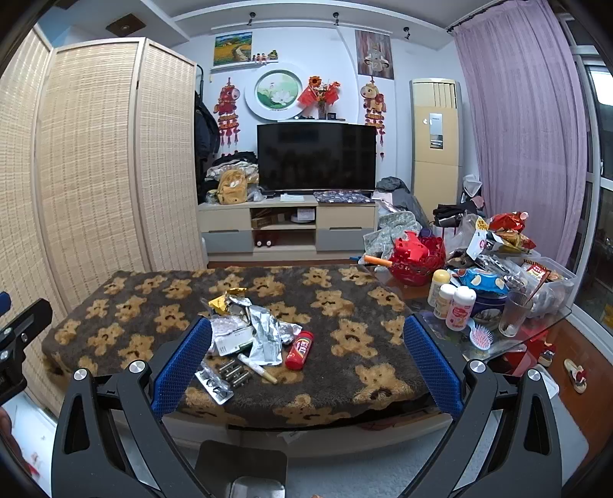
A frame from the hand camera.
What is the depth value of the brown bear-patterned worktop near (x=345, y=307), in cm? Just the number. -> 60.1
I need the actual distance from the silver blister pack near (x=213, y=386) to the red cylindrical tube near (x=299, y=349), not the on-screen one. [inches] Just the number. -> 7.0
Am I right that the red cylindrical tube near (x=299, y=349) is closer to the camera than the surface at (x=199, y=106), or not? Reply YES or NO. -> YES
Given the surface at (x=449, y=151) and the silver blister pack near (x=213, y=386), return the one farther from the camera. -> surface at (x=449, y=151)
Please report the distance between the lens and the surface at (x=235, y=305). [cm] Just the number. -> 51.1
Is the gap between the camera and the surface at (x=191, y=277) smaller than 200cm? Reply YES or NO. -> YES
